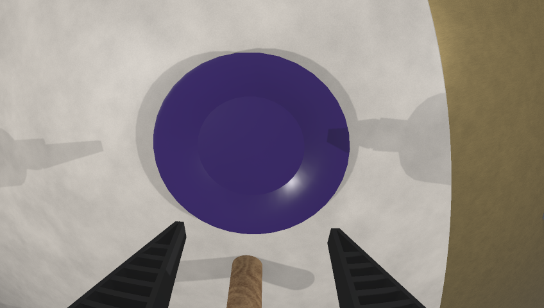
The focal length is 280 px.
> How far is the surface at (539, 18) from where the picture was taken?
Approximately 66.9 cm.
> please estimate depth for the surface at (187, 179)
Approximately 22.1 cm.
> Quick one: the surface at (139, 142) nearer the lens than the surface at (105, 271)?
Yes.
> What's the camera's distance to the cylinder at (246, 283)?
Approximately 23.7 cm.
